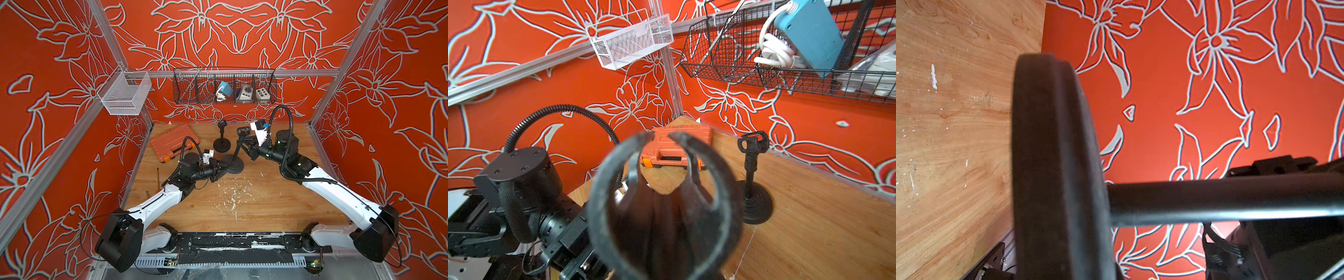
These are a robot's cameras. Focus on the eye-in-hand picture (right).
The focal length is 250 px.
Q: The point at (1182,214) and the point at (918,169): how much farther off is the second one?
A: 15.3 cm
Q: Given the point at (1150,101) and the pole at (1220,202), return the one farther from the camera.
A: The point at (1150,101)
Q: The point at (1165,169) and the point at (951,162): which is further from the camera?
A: The point at (1165,169)
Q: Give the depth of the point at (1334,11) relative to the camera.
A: 71.6 cm
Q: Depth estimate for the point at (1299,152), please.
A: 74.3 cm
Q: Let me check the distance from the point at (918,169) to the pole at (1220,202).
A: 31.2 cm
